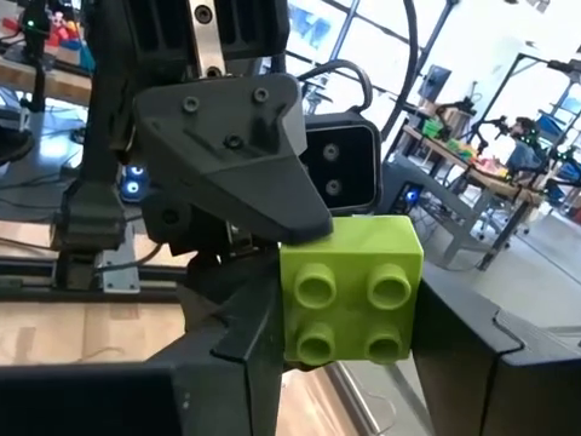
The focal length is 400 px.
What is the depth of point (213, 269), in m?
0.159
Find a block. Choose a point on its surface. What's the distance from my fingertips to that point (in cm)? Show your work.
Where the fingertips would meet: at (350, 284), depth: about 10.9 cm
Block: at (352, 273), depth: about 9.1 cm
Ahead = object depth - fingertip depth = 9.1 - 10.9 = -1.8 cm
Right of the fingertips: about -0.1 cm
Down from the fingertips: about -0.6 cm
Straight-line distance = sqrt(ahead^2 + right^2 + down^2) = sqrt((-1.8)^2 + (-0.1)^2 + (-0.6)^2) = 1.9 cm
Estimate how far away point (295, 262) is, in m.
0.091
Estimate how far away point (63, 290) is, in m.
0.552
